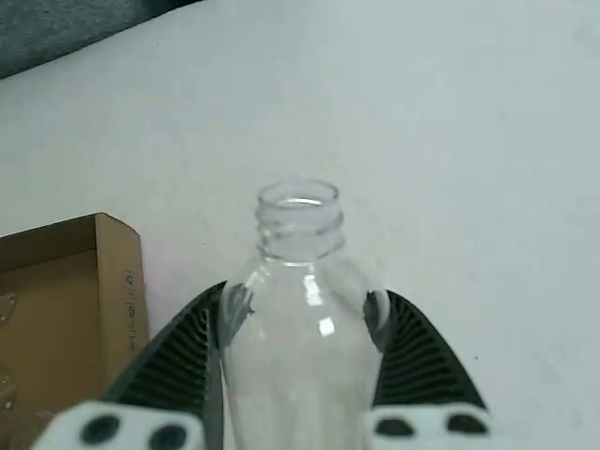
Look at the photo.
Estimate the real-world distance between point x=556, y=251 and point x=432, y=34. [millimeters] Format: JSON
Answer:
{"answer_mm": 179}
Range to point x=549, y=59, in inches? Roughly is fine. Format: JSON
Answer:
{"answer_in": 12}
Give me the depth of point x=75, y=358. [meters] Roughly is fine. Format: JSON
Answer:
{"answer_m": 0.28}
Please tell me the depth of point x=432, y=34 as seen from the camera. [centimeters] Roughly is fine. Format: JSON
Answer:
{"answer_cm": 32}
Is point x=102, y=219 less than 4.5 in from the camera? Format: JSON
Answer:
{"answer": false}
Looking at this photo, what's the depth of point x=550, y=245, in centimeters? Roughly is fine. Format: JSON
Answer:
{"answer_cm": 27}
